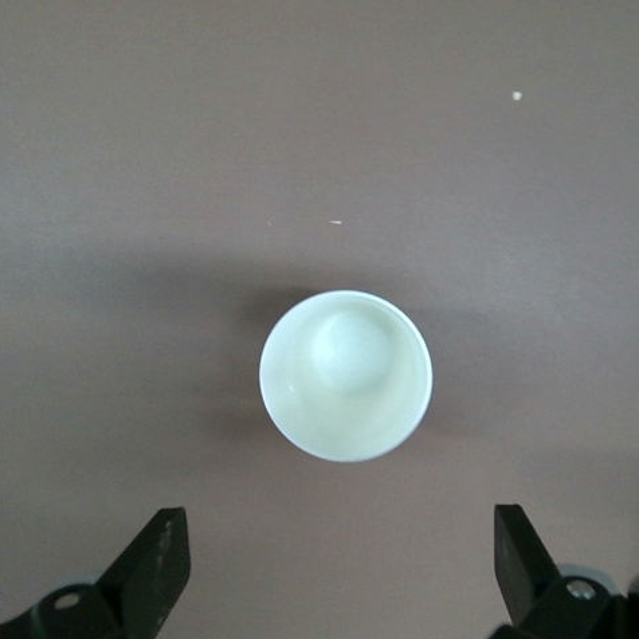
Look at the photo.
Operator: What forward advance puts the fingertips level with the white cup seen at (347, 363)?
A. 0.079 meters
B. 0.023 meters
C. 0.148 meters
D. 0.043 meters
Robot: C. 0.148 meters
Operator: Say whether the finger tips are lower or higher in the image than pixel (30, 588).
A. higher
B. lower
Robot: A. higher
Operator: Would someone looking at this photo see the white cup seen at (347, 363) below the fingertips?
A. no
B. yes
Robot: A. no
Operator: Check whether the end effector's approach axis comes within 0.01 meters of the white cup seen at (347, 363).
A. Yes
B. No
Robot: B. No
